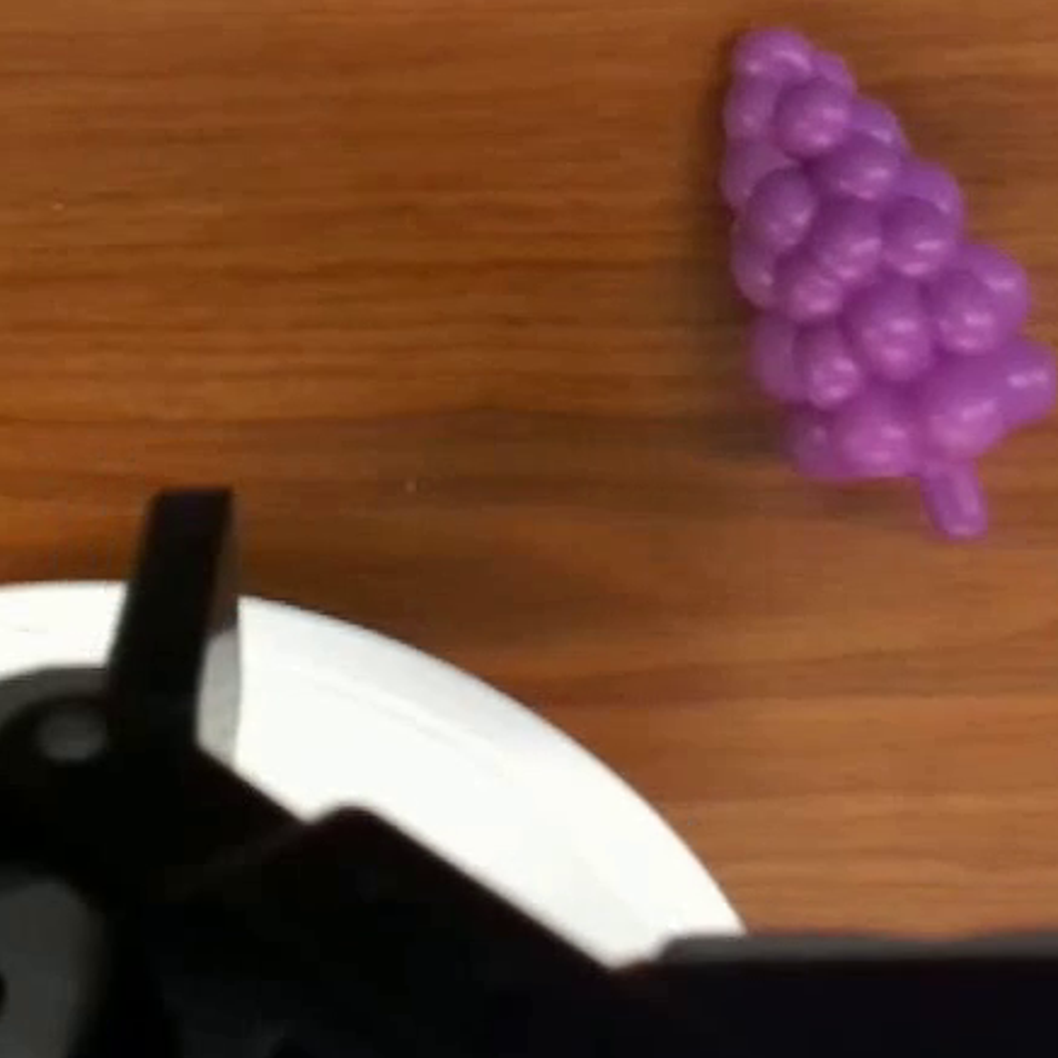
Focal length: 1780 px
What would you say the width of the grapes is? 35 mm
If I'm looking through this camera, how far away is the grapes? 250 mm
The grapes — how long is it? 82 mm
